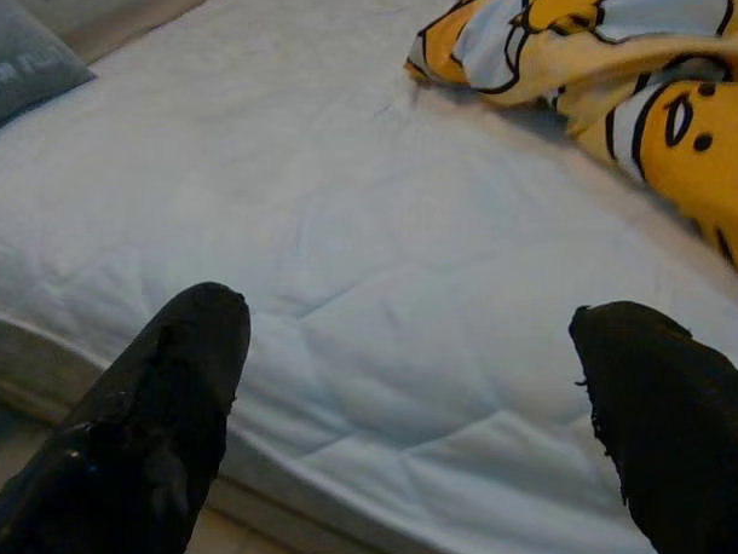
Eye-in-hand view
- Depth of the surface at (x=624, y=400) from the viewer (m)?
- 0.083 metres.
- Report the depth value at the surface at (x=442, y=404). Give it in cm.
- 29.0 centimetres.
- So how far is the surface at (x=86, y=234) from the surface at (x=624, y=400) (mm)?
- 527 millimetres.
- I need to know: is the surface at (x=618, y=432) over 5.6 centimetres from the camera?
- Yes.
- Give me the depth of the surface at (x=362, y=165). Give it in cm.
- 43.9 centimetres.
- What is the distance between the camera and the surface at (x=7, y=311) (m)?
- 0.538 metres.
